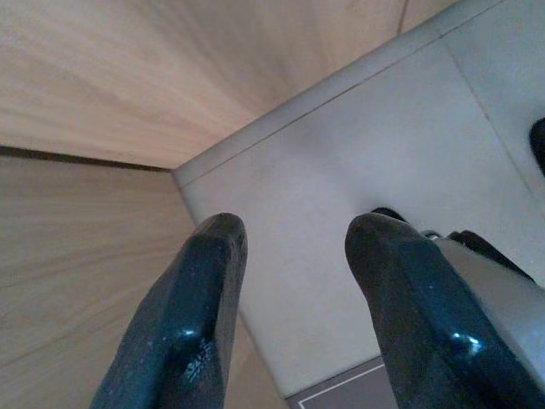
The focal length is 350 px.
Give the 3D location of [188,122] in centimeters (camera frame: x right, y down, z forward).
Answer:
(-11.4, -11.2, 47.8)

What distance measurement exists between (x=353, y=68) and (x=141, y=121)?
38.6 centimetres

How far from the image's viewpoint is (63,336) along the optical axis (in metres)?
0.305

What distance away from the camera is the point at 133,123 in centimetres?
39.4

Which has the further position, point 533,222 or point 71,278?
point 533,222

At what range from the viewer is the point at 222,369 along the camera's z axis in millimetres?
67

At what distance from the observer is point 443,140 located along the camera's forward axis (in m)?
0.585

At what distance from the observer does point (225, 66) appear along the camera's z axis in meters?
0.374

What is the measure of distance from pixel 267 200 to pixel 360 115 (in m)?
0.225

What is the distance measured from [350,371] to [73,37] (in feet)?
2.080

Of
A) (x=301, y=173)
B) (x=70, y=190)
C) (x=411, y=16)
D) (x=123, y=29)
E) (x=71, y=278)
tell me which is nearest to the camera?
(x=123, y=29)

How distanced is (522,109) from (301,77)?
14.26 inches

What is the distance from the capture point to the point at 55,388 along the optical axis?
0.279 metres

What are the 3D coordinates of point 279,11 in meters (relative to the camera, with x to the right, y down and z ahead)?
(0.006, -0.181, 0.327)

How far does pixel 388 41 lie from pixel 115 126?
1.539 feet

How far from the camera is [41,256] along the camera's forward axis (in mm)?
321

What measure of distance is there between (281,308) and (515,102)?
529 millimetres

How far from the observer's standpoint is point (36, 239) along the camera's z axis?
1.068 ft

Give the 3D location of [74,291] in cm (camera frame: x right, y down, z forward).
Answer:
(-18.9, 8.3, 33.6)

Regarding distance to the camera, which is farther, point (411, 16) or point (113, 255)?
point (411, 16)

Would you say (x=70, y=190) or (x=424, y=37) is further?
(x=424, y=37)

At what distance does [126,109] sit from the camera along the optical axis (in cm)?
35.8

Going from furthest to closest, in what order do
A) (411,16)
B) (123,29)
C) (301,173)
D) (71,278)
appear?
(301,173), (411,16), (71,278), (123,29)
